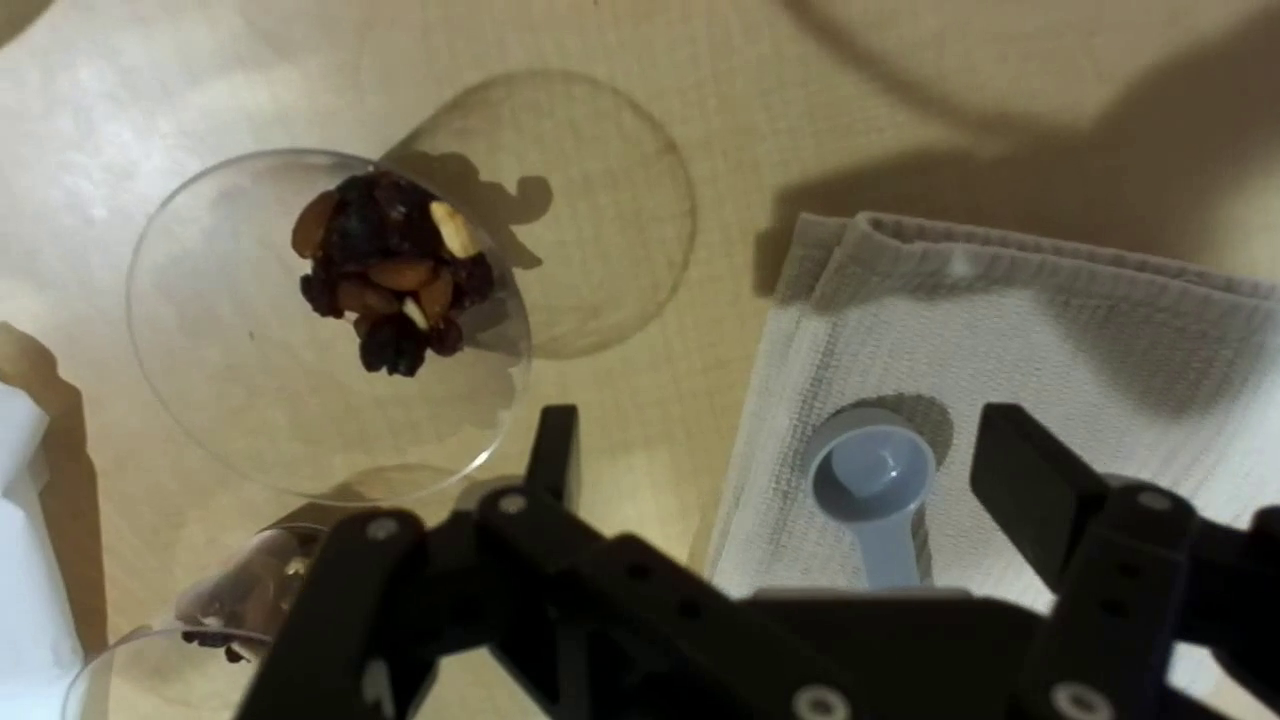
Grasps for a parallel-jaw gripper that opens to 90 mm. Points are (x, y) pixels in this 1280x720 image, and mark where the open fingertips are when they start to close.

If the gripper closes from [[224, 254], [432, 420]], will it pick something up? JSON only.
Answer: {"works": false, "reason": "slips"}

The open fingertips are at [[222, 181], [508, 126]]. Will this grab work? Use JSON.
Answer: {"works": false, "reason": "slips"}

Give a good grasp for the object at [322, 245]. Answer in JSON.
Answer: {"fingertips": [[282, 174], [503, 342]]}

